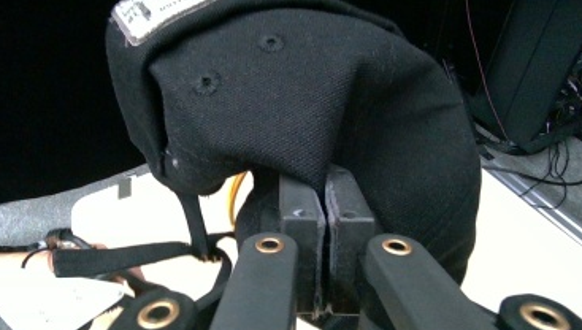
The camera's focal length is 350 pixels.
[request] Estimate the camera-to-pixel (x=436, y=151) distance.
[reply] 0.129 m
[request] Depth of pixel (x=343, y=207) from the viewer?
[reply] 0.081 m
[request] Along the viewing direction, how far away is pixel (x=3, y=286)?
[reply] 0.220 m
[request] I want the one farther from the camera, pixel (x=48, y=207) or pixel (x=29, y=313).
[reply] pixel (x=48, y=207)
